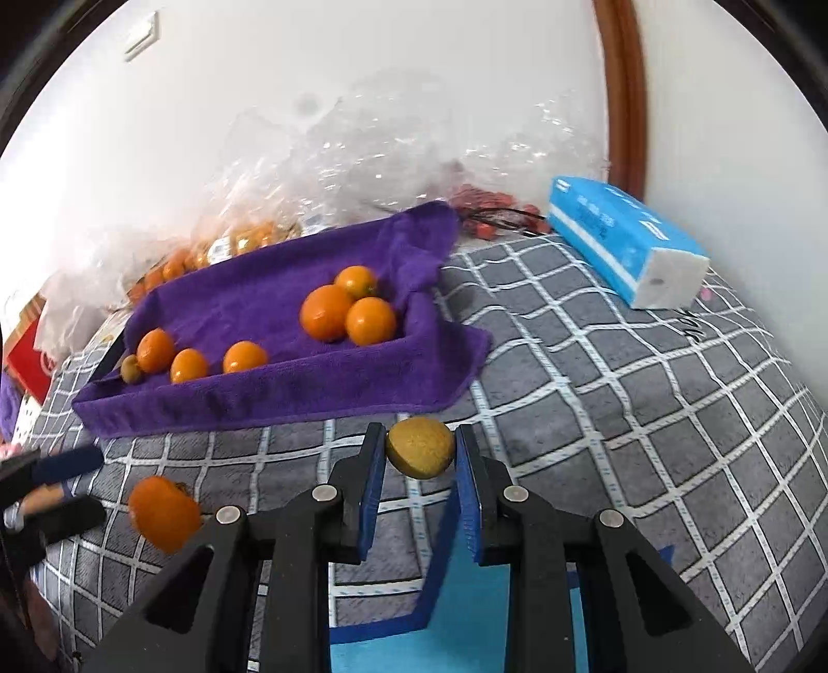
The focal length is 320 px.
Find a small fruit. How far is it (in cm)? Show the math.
Location: (372, 321)
Edges: (346, 325), (395, 315)
Apparent size = √((395 − 346)² + (325 − 315)²) = 50 px
Physical size ≈ 3.1 cm
Distance = focal length × physical size ÷ apparent size = 320 × 3.1 ÷ 50 = 19.8 cm
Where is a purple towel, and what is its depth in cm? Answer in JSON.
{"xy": [251, 297], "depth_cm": 29.3}
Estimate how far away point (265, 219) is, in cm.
38.2
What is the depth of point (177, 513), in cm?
10.6
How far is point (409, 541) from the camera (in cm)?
11.7
